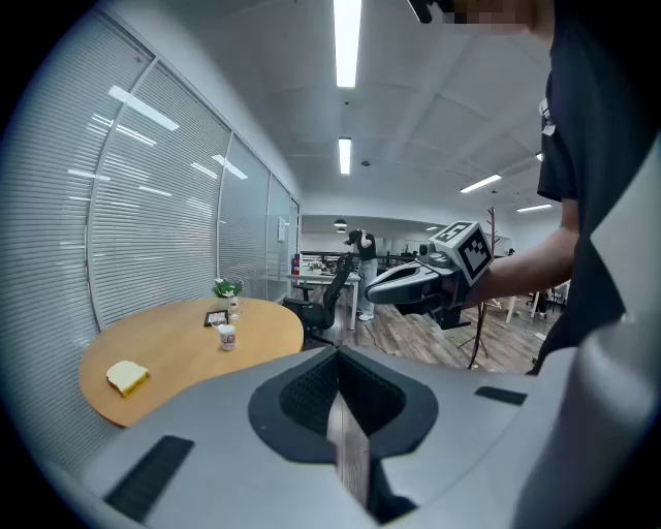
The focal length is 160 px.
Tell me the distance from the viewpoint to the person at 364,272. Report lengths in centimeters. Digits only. 237.1
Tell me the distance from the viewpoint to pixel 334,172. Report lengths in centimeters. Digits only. 344.1
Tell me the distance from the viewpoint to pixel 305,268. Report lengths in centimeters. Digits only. 219.9
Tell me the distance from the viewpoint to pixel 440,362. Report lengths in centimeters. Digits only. 131.2
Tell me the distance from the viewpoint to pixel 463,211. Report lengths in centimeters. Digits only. 369.9
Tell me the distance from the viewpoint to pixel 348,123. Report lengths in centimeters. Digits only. 204.5
